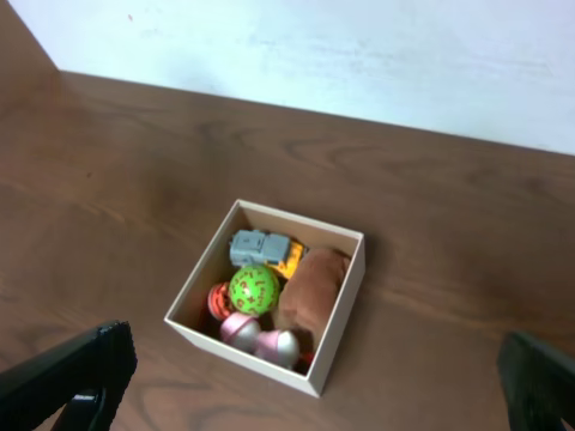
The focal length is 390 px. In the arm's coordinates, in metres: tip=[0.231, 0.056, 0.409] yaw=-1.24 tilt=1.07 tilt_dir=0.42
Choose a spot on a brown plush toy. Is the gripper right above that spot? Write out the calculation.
Brown plush toy: at (309, 293)
Spot straight below the gripper: below the image
Gap right in the image ≈ -0.059 m
Gap up in the image ≈ 0.175 m
Image right, in the arm's axes = (cos(yaw), sin(yaw)) = (cos(-1.24), sin(-1.24)) = (0.325, -0.946)
Image up, in the arm's axes = (-sin(yaw), cos(yaw)) = (0.946, 0.325)
Move = gap right × image right + gap up × image up = -0.059 × (0.325, -0.946) + 0.175 × (0.946, 0.325) = (0.146, 0.113) m
Target = tip + move = (0.231, 0.056) + (0.146, 0.113) = (0.377, 0.169) m
Length of the move = √(0.146² + 0.113²) = 0.185 m
Lined up (within 0.02 m)? 0.185 ≥ 0.02, so no
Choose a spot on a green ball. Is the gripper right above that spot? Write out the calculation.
Green ball: at (253, 287)
Spot straight below the gripper: below the image
Gap right in the image ≈ -0.134 m
Gap up in the image ≈ 0.190 m
Image right, in the arm's axes = (cos(yaw), sin(yaw)) = (cos(-1.24), sin(-1.24)) = (0.325, -0.946)
Image up, in the arm's axes = (-sin(yaw), cos(yaw)) = (0.946, 0.325)
Move = gap right × image right + gap up × image up = -0.134 × (0.325, -0.946) + 0.190 × (0.946, 0.325) = (0.136, 0.189) m
Target = tip + move = (0.231, 0.056) + (0.136, 0.189) = (0.367, 0.245) m
Length of the move = √(0.136² + 0.189²) = 0.233 m
Lined up (within 0.02 m)? 0.233 ≥ 0.02, so no
